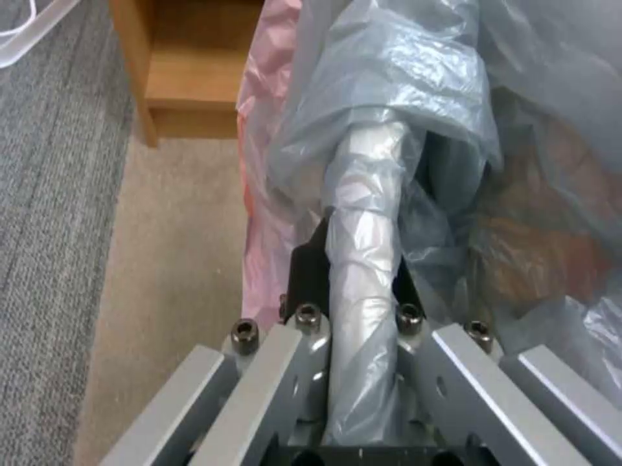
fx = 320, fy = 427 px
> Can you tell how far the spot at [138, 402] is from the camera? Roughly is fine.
about 34 centimeters
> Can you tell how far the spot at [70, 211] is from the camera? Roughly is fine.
about 41 centimeters
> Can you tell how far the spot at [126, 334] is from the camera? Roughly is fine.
about 36 centimeters
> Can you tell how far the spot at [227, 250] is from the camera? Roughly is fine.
about 42 centimeters
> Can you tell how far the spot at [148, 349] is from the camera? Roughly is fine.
about 36 centimeters
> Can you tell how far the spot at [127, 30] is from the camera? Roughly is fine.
about 36 centimeters
